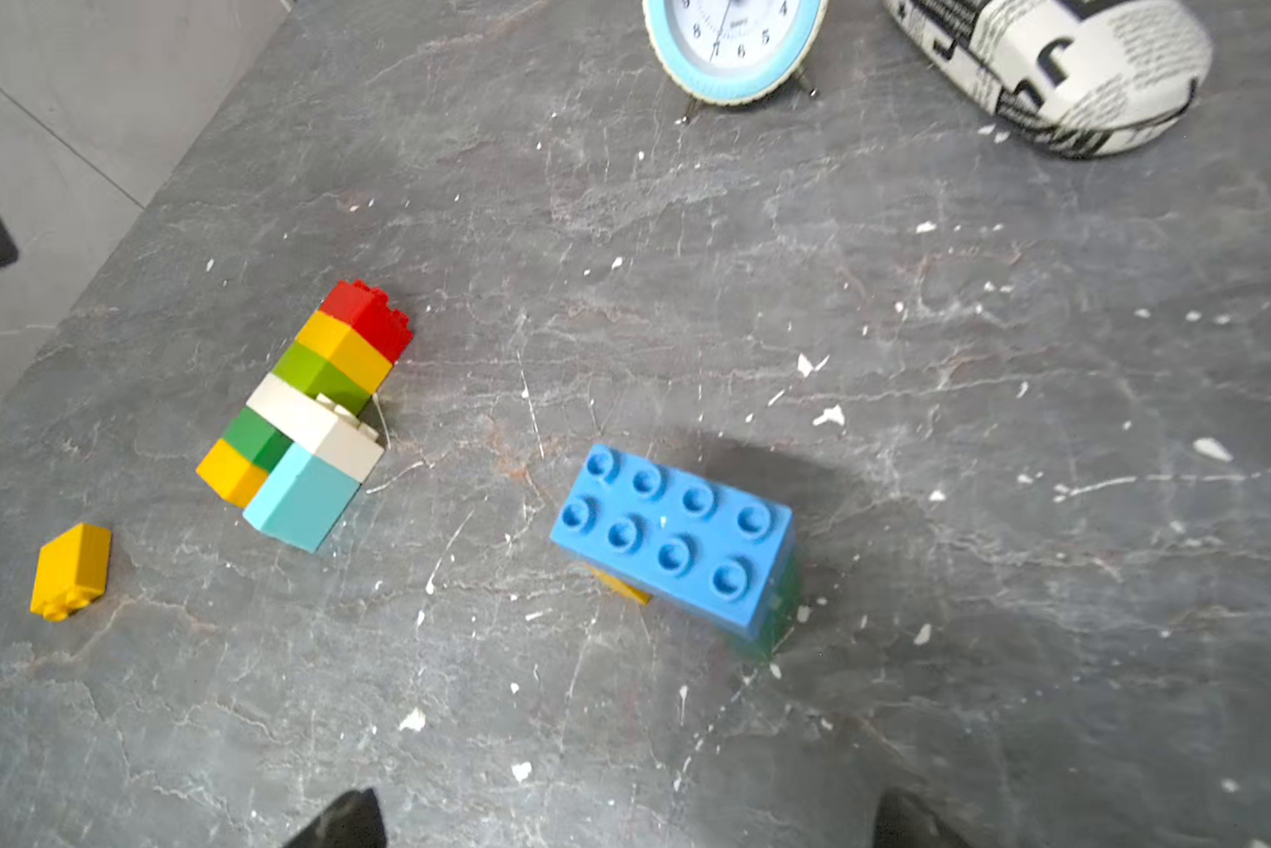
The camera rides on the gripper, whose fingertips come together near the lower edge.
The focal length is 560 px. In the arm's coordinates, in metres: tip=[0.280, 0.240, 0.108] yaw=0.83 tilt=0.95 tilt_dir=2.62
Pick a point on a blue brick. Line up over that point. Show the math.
Blue brick: at (674, 539)
Spot straight below the gripper: (726, 803)
Error right in the image: about 0.000 m
Error up in the image: about 0.061 m
Image right, in the arm's axes = (cos(yaw), sin(yaw)) = (cos(0.83), sin(0.83)) = (0.675, 0.738)
Image up, in the arm's axes = (-sin(yaw), cos(yaw)) = (-0.738, 0.675)
Move = error right * image right + error up * image up = 0.000 * (0.675, 0.738) + 0.061 * (-0.738, 0.675) = (-0.045, 0.041) m
Target = tip + move = (0.280, 0.240) + (-0.045, 0.041) = (0.235, 0.281) m
Distance to move = sqrt((-0.045)^2 + 0.041^2) = 0.061 m
Lined up before moving (within 0.02 m)? 0.061 >= 0.02, so no
